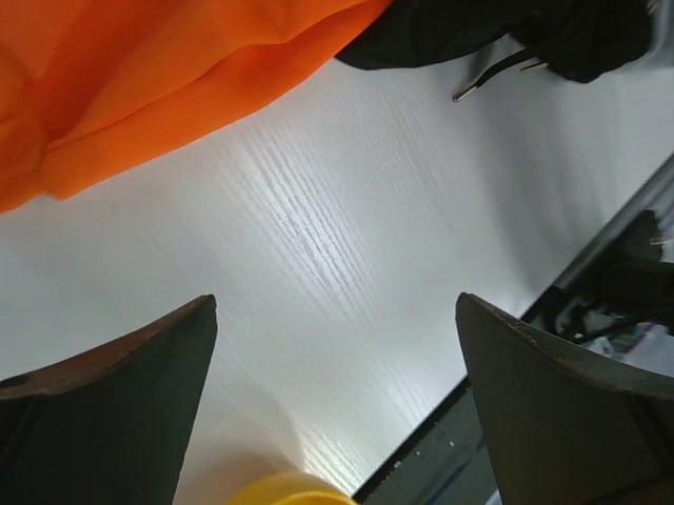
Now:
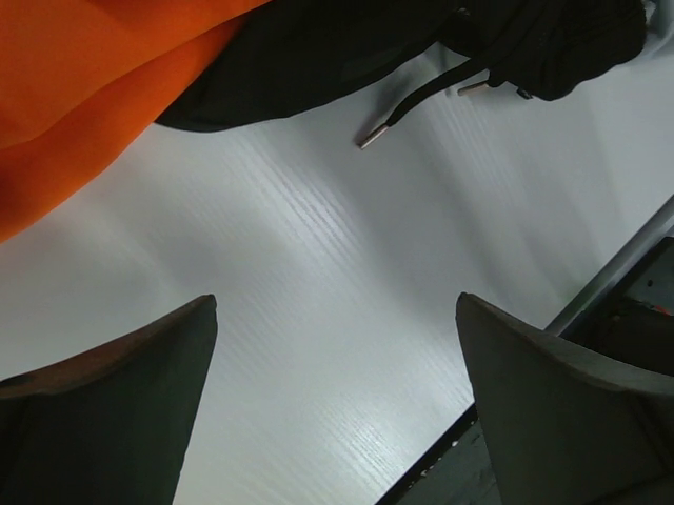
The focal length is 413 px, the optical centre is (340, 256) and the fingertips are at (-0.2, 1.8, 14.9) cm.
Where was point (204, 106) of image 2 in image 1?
[377, 46]
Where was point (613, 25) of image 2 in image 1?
[631, 31]
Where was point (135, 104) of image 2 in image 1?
[336, 35]
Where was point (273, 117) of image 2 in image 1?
[410, 65]
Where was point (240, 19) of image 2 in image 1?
out of view
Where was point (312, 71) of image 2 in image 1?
[446, 33]
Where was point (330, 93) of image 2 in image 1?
[449, 53]
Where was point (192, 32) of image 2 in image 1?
out of view
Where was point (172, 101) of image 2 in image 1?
[351, 40]
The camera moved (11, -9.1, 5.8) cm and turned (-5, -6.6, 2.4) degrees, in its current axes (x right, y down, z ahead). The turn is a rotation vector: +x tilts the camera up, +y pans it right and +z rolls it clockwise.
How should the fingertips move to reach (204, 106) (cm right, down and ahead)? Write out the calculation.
Same point in image 1: (377, 46)
Lens distortion: small
Corrected for the turn = (377, 46) rotated by (5, 6.6, -2.4) degrees = (419, -8)
Shift in x = 419 - 204 = 215 px
Pixels from centre = 419 - 340 = 79 px
Depth = (focal length × move right - pixels from centre × move ahead) / shift = (413 × 11 - 79 × 5.8) / 215 = (4543 - 458.2) / 215 = 4084.8 / 215 = 19.0 cm
Right of the camera = (x - centre x) × depth / focal length = (204 - 340) × 19.0 / 413 = -6.3 cm
Down from the camera = (y - centre y) × depth / focal length = (106 - 256) × 19.0 / 413 = -6.9 cm
Offset = (right, down, depth) - fingertips = (-6.3, -6.9, 19.0) - (-0.2, 1.8, 14.9) = (-6.1, -8.7, 4.1) cm
Would the fingertips close on that exact spot? no
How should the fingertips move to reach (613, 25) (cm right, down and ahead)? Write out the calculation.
Same point in image 1: (631, 31)
Lens distortion: small
Corrected for the turn = (631, 31) rotated by (5, 6.6, -2.4) degrees = (717, -59)
Shift in x = 717 - 613 = 104 px
Pixels from centre = 717 - 340 = 377 px
Depth = (focal length × move right - pixels from centre × move ahead) / shift = (413 × 11 - 377 × 5.8) / 104 = (4543 - 2186.6) / 104 = 2356.4 / 104 = 22.7 cm
Right of the camera ≈ 15.2 cm
Down from the camera ≈ -12.9 cm
Offset = (right, down, depth) - fingertips = (15.2, -12.9, 22.7) - (-0.2, 1.8, 14.9) = (15.4, -14.7, 7.8) cm
Would the fingertips close on that exact spot? no
